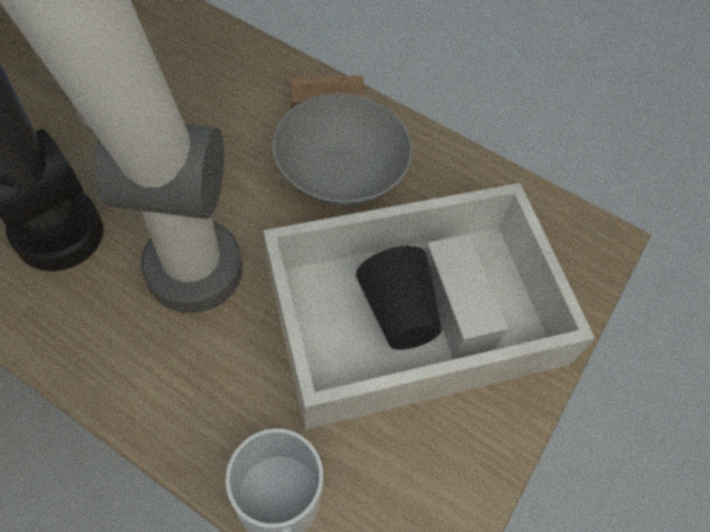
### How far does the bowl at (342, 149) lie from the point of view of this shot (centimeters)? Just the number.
84.9

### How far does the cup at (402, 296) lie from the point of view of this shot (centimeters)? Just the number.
66.4

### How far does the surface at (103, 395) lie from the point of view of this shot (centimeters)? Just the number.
67.1

